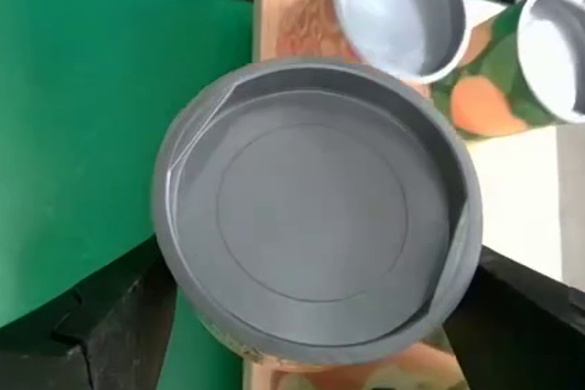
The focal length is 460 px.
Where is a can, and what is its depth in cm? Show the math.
Pixel: (530, 82)
Edges: (492, 18), (555, 124)
Apparent span = sqrt((555 - 492)**2 + (124 - 18)**2) = 123 px
Physical span ~ 5.7 cm
Depth = focal length * physical span / apparent span = 460 * 5.7 / 123 = 21.3 cm
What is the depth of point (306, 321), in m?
0.084
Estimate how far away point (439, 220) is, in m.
0.091
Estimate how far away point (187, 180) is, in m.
0.091
